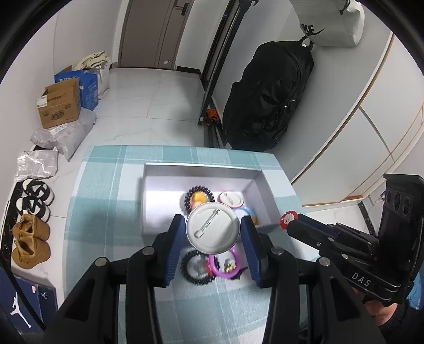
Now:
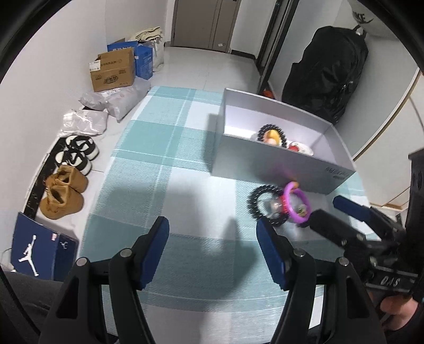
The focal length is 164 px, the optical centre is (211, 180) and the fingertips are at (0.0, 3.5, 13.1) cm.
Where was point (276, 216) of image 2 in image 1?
[205, 277]
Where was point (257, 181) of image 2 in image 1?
[186, 247]
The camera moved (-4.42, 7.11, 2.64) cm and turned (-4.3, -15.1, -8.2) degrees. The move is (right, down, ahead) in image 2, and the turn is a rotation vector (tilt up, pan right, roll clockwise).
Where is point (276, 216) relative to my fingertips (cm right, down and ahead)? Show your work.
In image 1: (205, 277)
Lens distortion: too large to triangulate
Depth ≈ 16.7 cm
Right of the camera ≈ 7.1 cm
Down from the camera ≈ 4.0 cm
From the fingertips = (right, down, depth) - fingertips = (7.1, 4.0, 16.7) - (0.0, 3.5, 13.1) = (7.1, 0.5, 3.6) cm
Between the fingers? no
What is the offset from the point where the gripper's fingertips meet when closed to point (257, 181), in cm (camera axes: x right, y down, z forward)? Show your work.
In image 1: (186, 247)
Lens distortion: too large to triangulate
Depth ≈ 18.5 cm
Right of the camera ≈ 5.4 cm
Down from the camera ≈ 0.1 cm
From the fingertips = (right, down, depth) - fingertips = (5.4, 0.1, 18.5) - (0.0, 3.5, 13.1) = (5.4, -3.4, 5.4) cm
Between the fingers? no
